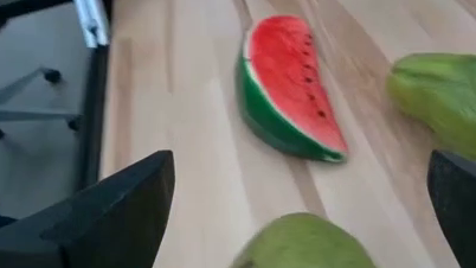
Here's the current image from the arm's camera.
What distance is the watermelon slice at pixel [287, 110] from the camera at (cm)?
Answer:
24.9 cm
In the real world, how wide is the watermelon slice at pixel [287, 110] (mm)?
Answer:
64 mm
